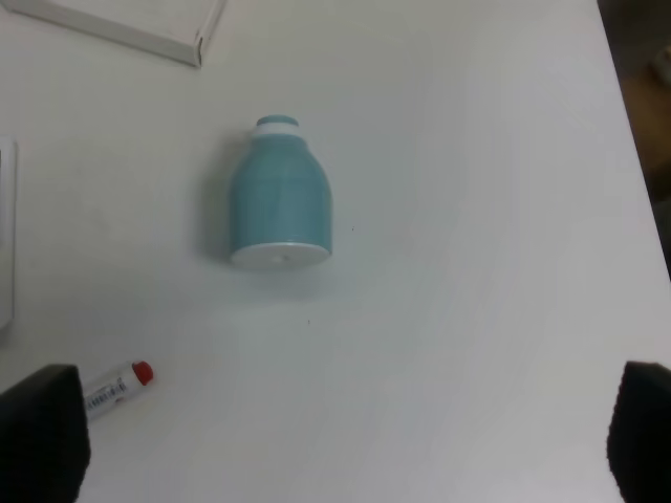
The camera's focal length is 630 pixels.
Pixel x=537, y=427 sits 0.415m from the camera.
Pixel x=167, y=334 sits 0.419m from the camera.
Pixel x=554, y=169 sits 0.464m from the camera.
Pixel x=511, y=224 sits 0.451m from the camera.
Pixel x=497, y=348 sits 0.427m from the camera.
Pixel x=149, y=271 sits 0.429m from the camera.
